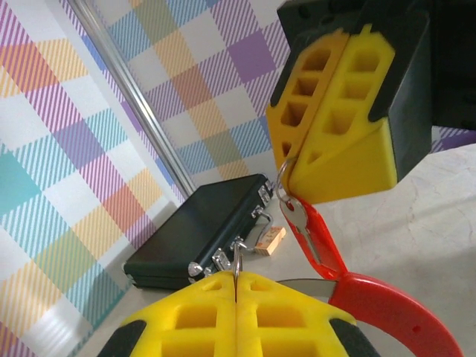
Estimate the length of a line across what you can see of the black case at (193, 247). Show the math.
Actual size ≈ 31.3 cm
Edge pixels: (155, 287), (264, 175)
Size in the image = √((264 − 155)² + (287 − 175)²) = 156 px
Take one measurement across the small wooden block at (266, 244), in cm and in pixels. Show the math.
Actual size ≈ 6.2 cm
Edge pixels: (259, 254), (280, 226)
Size in the image = √((280 − 259)² + (254 − 226)²) = 35 px
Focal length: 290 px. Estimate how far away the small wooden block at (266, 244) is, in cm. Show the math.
Depth = focal length × actual size ÷ size in the image = 290 × 6.2 ÷ 35 = 51.4 cm
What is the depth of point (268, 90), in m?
0.67
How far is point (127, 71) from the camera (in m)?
0.76
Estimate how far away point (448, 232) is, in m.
0.37
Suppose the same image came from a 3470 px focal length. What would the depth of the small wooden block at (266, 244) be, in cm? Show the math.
Depth = focal length × actual size ÷ size in the image = 3470 × 6.2 ÷ 35 = 614.7 cm
